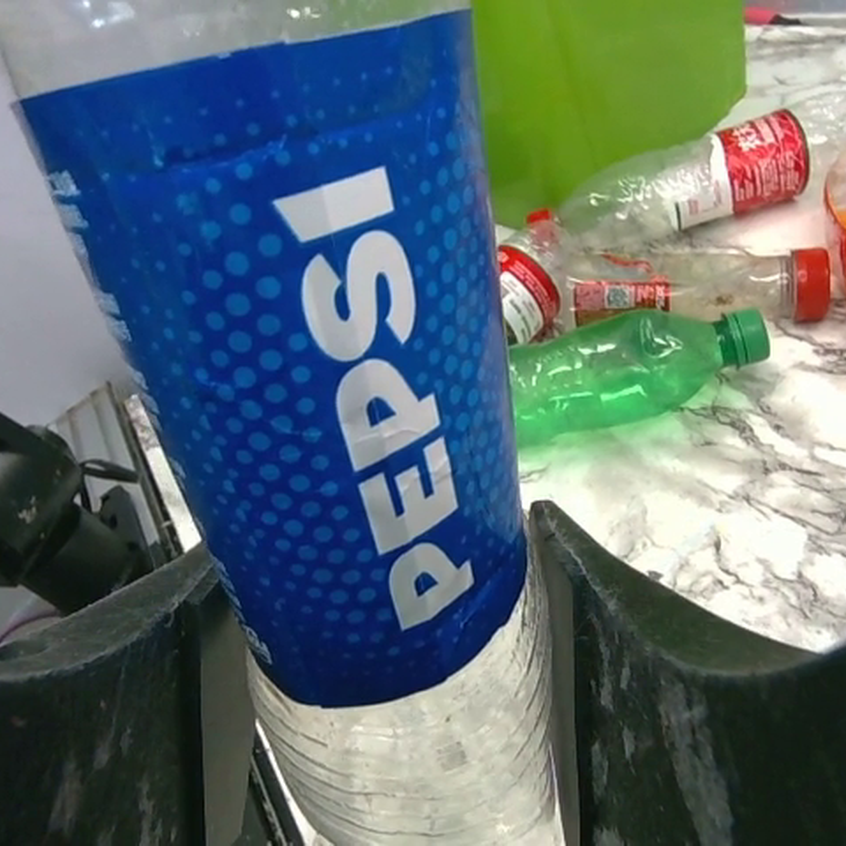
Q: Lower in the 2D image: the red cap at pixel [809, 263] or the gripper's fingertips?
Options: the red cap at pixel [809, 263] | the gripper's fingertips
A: the gripper's fingertips
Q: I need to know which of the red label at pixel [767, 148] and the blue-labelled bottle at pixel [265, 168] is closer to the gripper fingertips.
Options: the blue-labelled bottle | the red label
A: the blue-labelled bottle
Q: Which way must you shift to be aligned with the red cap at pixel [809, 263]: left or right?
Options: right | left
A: right
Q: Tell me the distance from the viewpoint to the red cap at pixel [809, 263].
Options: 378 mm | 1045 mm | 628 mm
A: 378 mm
